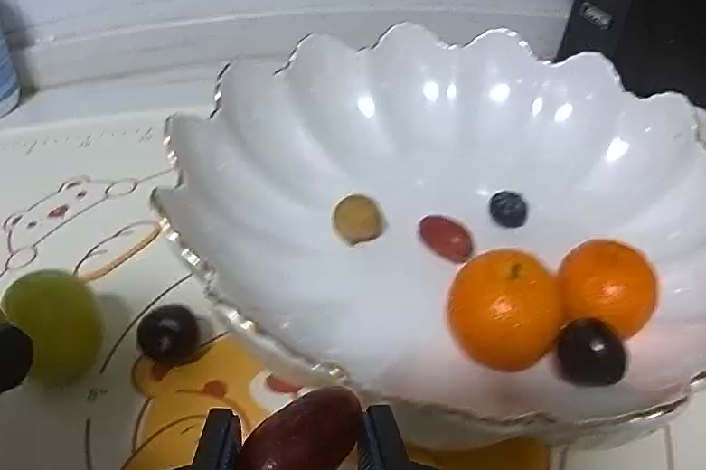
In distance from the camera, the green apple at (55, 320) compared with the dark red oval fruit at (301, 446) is farther.
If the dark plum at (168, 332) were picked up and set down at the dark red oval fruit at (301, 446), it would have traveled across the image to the right.
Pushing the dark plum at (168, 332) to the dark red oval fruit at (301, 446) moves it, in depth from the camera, closer
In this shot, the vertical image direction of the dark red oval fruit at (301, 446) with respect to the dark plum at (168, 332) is down.
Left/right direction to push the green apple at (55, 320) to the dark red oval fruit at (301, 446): right.
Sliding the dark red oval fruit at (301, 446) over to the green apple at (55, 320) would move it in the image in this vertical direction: up.
